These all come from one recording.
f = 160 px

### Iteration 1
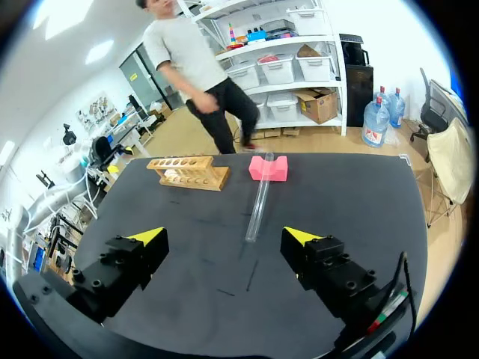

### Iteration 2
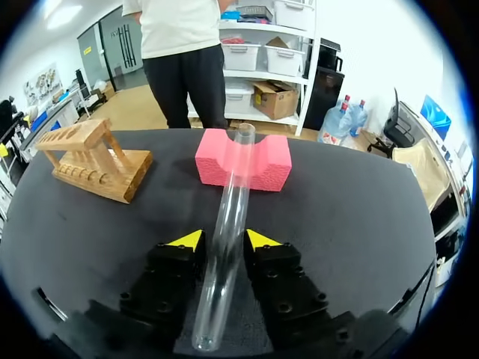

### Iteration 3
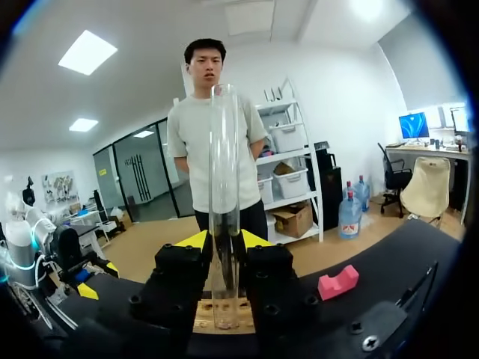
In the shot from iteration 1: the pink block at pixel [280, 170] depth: 0.31 meters.
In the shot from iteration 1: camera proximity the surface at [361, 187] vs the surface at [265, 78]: The surface at [361, 187].
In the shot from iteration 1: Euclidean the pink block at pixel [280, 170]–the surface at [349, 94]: 1.50 meters.
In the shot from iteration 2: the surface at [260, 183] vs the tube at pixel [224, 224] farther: The surface at [260, 183].
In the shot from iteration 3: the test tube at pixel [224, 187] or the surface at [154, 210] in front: The test tube at pixel [224, 187].
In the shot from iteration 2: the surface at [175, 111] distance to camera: 0.71 meters.
